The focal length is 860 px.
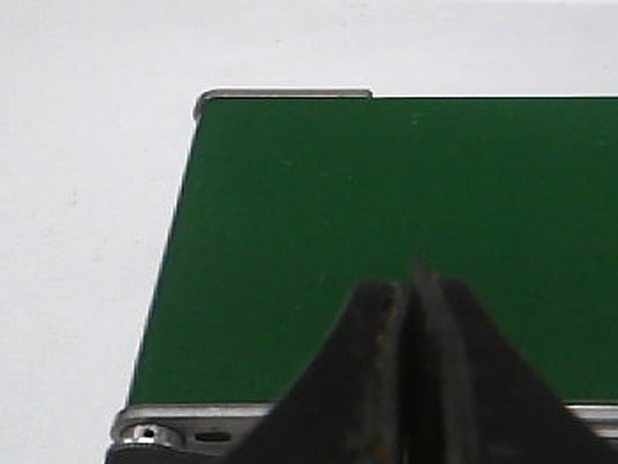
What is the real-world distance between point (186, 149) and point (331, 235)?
16.0 cm

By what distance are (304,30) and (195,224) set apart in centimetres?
22.3

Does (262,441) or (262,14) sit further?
(262,14)

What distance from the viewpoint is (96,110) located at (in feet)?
1.64

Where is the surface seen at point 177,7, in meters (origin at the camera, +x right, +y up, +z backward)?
(-0.084, 0.144, -0.557)

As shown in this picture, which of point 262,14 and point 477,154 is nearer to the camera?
point 477,154

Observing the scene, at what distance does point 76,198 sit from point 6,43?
5.83 inches

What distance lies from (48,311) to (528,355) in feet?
0.73

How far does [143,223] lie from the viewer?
0.44 meters

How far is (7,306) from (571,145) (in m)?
0.26

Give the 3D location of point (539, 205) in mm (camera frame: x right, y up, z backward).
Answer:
(92, 10, -340)

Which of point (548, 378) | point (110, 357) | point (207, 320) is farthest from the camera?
point (110, 357)

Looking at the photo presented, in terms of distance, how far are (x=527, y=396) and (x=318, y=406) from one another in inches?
0.80

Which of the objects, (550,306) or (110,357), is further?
(110,357)

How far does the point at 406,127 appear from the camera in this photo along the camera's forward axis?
373 mm

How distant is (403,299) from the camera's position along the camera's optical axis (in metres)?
0.11

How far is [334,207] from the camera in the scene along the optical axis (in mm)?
349

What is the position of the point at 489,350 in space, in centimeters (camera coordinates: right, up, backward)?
(2.0, -1.3, -9.5)

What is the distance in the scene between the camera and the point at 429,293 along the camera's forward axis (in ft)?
0.36

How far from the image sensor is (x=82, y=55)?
20.93 inches

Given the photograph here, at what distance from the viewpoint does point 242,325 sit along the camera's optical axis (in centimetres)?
31.8

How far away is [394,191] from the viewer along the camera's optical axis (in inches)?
13.84

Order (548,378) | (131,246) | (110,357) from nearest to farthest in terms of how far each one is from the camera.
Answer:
1. (548,378)
2. (110,357)
3. (131,246)
